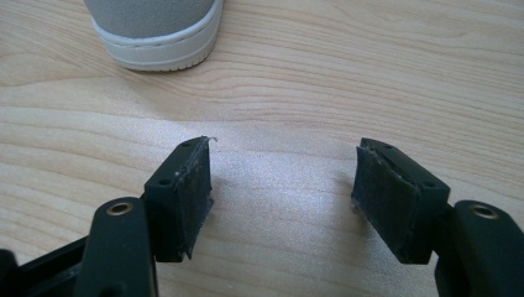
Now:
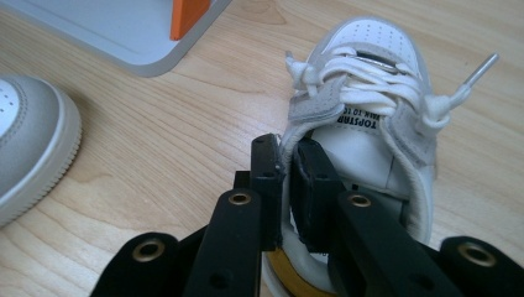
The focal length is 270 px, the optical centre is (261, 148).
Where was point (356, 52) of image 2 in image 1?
out of view
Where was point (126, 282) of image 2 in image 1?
on the gripper
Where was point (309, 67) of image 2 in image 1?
out of view
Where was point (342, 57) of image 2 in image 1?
out of view
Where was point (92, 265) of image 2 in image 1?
out of view
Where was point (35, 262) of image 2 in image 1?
out of view
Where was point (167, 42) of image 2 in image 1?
out of view
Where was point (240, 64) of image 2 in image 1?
out of view
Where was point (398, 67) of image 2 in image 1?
out of view
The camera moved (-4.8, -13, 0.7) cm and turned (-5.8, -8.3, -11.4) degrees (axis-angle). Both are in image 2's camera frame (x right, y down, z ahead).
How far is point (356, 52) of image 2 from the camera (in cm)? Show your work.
Match in image 1: out of view, so can't triangulate
Estimated depth ≈ 11.9 cm
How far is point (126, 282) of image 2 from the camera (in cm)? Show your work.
Match in image 1: it moves with the camera, so can't triangulate
Estimated depth ≈ 5.0 cm
